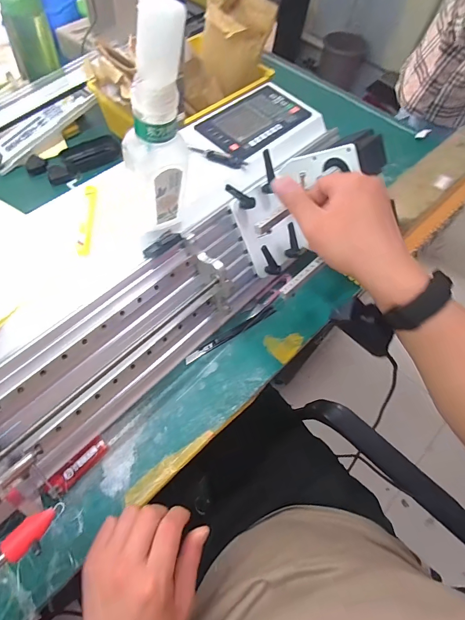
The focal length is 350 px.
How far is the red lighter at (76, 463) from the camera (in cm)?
40.7
